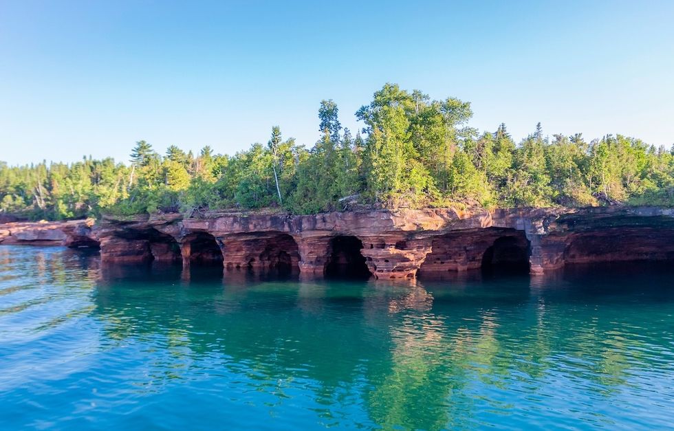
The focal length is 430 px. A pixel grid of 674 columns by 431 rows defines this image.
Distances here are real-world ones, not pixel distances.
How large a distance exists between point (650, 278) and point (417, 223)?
22.1 m

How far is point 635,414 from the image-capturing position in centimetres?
1425

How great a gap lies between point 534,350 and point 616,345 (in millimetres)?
4244

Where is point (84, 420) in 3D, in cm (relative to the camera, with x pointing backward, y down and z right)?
(-1444, 684, -844)

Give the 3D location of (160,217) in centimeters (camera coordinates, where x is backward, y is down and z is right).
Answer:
(-5100, 24, -2081)

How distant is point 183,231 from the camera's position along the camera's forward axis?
164ft

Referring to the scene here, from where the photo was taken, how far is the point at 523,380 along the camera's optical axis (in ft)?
56.0

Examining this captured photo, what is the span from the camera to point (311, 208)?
41.7 metres

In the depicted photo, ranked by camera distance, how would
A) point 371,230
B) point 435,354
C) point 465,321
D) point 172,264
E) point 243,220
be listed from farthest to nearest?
1. point 172,264
2. point 243,220
3. point 371,230
4. point 465,321
5. point 435,354

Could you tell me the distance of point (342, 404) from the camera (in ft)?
50.6

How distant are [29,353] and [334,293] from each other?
20.0 meters

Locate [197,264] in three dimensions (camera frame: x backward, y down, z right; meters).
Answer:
(-56.69, 6.40, -18.26)

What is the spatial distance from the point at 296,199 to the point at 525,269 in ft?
83.6

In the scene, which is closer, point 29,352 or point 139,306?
point 29,352

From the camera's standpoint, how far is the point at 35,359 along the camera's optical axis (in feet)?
65.0

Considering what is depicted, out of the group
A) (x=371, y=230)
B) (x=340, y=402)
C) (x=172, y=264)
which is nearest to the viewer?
(x=340, y=402)

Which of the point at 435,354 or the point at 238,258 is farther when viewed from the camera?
the point at 238,258

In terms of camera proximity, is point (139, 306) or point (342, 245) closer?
point (139, 306)

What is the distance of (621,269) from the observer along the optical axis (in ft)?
144

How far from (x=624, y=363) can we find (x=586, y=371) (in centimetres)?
217

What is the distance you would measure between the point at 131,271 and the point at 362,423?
41730mm

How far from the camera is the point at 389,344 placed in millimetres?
21719

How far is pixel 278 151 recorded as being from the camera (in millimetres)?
51500
